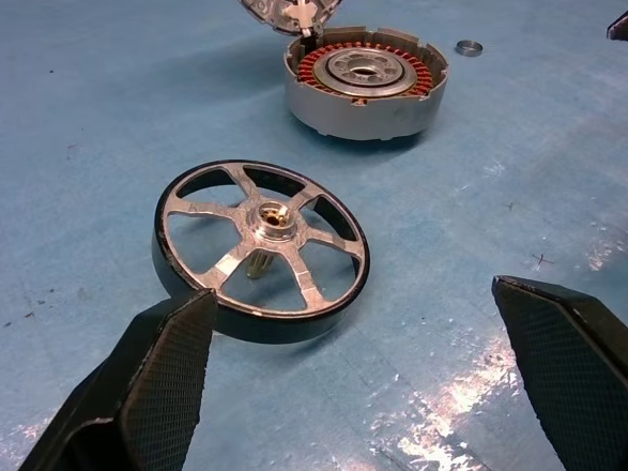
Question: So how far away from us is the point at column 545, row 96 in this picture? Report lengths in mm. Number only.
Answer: 329

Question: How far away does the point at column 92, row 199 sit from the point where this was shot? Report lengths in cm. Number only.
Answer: 22.5

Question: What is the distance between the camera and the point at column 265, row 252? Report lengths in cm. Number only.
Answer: 17.1

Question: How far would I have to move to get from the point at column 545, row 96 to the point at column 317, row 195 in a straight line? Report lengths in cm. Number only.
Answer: 23.9

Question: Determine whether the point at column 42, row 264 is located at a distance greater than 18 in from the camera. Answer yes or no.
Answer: no

